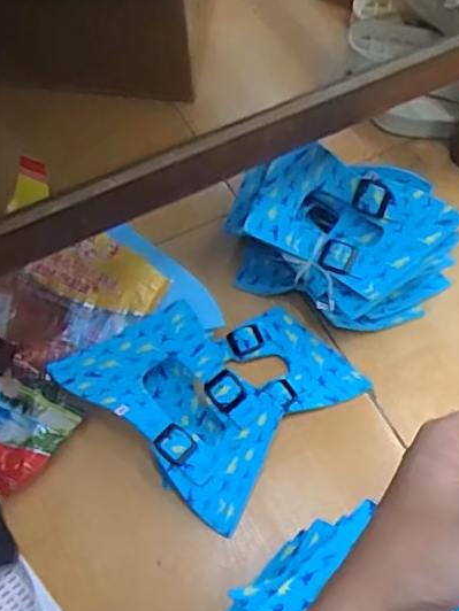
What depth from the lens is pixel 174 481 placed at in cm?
55.6

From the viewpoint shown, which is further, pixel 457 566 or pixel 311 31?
pixel 311 31

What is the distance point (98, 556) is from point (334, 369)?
28.3 cm

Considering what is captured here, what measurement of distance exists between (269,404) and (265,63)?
18.68 inches

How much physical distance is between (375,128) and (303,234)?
249 mm

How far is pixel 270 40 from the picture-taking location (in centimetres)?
89.5

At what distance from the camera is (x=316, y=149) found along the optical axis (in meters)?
0.67

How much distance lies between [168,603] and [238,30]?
70.5 cm

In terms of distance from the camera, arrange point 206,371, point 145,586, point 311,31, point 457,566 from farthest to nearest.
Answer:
point 311,31, point 206,371, point 145,586, point 457,566

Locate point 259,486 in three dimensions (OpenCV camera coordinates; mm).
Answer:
(27, 166, 576)

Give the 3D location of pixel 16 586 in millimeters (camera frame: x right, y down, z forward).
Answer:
(-180, 239, 531)

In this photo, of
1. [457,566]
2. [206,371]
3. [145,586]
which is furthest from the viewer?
[206,371]

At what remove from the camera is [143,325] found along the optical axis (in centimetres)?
62.4

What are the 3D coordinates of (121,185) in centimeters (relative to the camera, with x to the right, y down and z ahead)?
(-7.9, -8.4, 52.2)

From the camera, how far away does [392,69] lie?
0.58 metres

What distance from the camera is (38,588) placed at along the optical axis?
1.739ft

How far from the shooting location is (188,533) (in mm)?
554

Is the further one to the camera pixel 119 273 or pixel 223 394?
pixel 119 273

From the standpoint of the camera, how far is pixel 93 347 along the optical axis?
2.032 ft

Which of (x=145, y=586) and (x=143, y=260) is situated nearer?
(x=145, y=586)

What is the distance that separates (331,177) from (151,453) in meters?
0.31

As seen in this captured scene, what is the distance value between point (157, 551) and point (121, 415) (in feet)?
0.41

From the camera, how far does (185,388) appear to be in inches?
24.80
